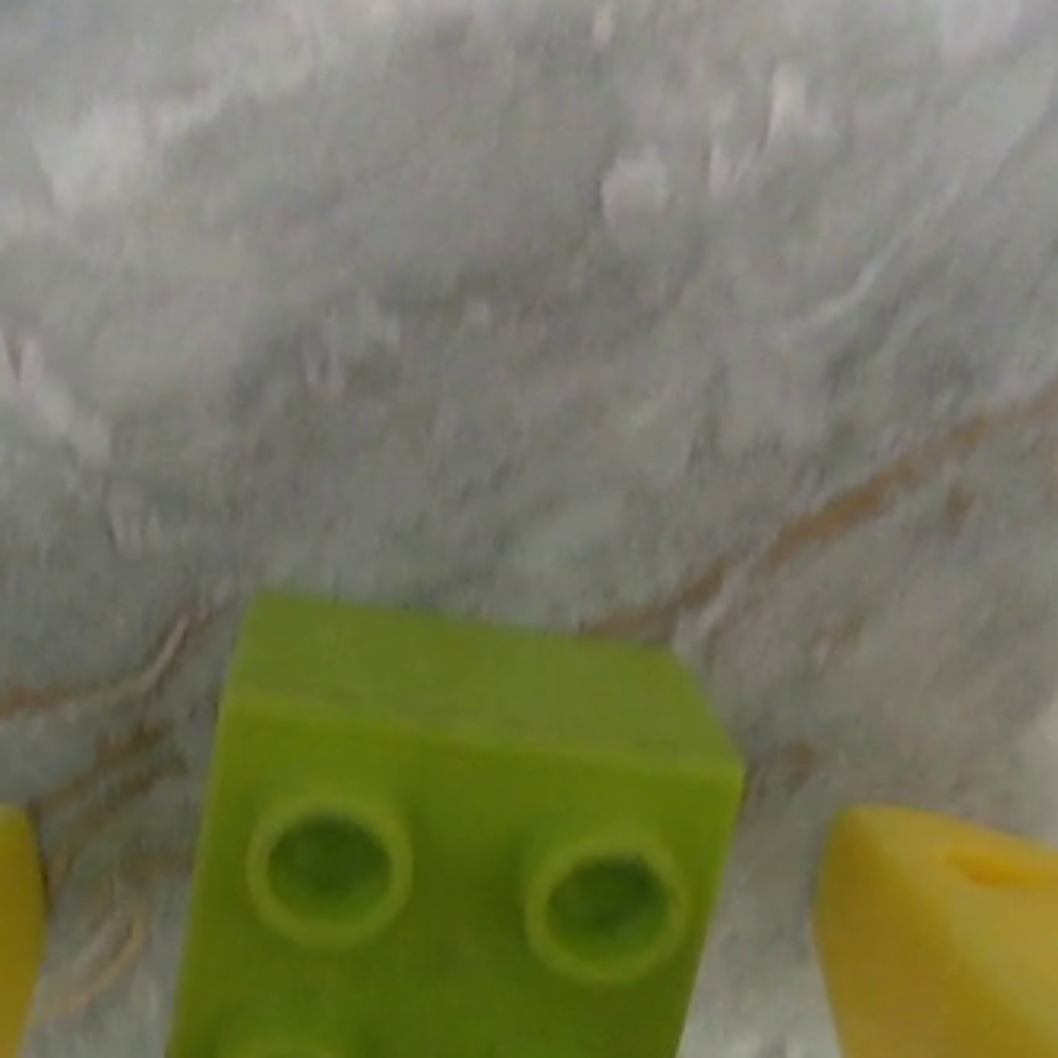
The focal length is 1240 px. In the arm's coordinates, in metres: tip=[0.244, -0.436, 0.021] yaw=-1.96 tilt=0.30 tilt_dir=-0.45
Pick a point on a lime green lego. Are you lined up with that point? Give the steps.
Lime green lego: pixel (453, 889)
Going straight down, the gripper lands at: (427, 875)
Offset right in the picture ≈ 0.002 m
Offset up in the picture ≈ 0.009 m
Picture right, in the arm's axes = (cos(yaw), sin(yaw)) = (cos(-1.96), sin(-1.96)) = (-0.379, -0.925)
Picture up, in the arm's axes = (-sin(yaw), cos(yaw)) = (0.925, -0.379)
Move = offset right × picture right + offset up × picture up = 0.002 × (-0.379, -0.925) + 0.009 × (0.925, -0.379) = (0.008, -0.005) m
Target = tip + move = (0.244, -0.436) + (0.008, -0.005) = (0.252, -0.441) m
Distance to move = √(0.008² + (-0.005)²) = 0.009 m
Lined up (within 0.02 m)? 0.009 < 0.02, so yes
